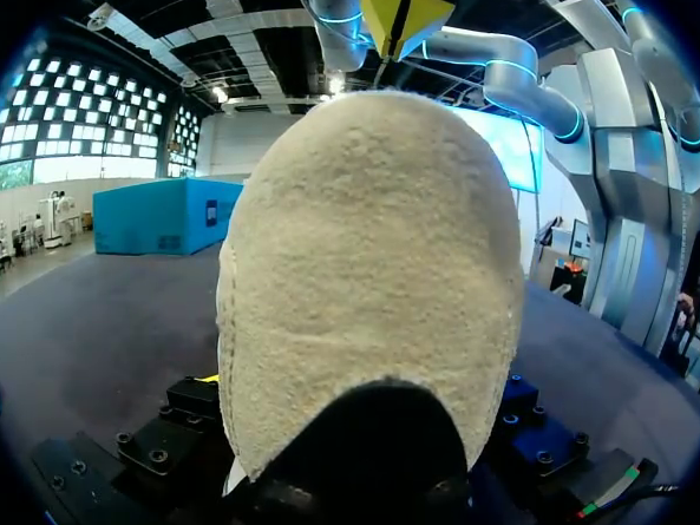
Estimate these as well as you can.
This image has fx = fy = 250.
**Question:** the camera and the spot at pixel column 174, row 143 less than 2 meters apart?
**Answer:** no

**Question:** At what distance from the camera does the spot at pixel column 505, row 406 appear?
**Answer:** 0.06 meters

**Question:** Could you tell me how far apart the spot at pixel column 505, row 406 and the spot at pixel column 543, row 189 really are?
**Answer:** 3.44 meters

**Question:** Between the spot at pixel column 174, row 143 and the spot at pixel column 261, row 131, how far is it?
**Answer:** 2.44 meters

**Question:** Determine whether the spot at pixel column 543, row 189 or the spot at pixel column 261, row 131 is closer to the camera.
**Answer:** the spot at pixel column 543, row 189

